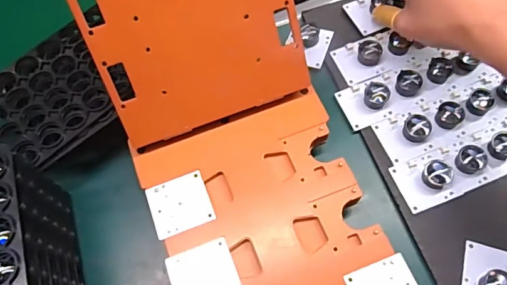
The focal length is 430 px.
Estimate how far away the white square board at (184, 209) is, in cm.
34.2
